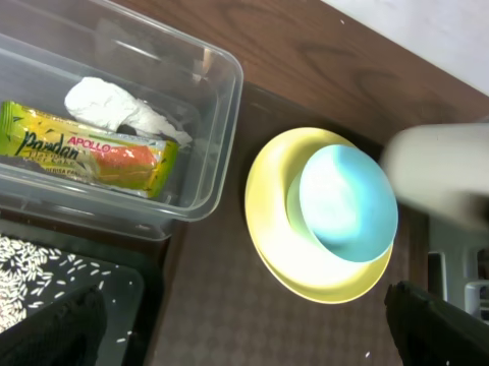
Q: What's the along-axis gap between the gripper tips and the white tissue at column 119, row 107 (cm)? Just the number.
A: 20.4
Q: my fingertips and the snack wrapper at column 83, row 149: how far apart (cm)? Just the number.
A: 22.6
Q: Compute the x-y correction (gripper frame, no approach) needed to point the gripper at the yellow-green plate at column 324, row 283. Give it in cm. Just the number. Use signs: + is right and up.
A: (+8.2, -17.2)
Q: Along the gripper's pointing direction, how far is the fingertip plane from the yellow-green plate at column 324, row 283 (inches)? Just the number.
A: 7.6
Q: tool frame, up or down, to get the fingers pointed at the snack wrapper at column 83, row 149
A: down
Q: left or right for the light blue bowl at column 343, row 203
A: right
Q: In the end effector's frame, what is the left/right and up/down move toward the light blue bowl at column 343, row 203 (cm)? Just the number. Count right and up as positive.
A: (+11.0, -11.2)
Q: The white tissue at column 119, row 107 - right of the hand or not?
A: nope
